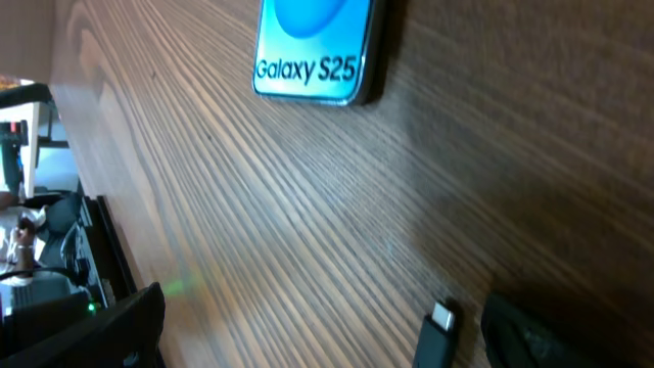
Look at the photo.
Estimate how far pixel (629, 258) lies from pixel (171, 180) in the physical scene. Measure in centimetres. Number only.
25.7
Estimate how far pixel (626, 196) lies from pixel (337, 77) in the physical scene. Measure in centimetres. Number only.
8.9
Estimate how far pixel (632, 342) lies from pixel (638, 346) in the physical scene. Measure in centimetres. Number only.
0.1
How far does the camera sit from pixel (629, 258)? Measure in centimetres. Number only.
7.7
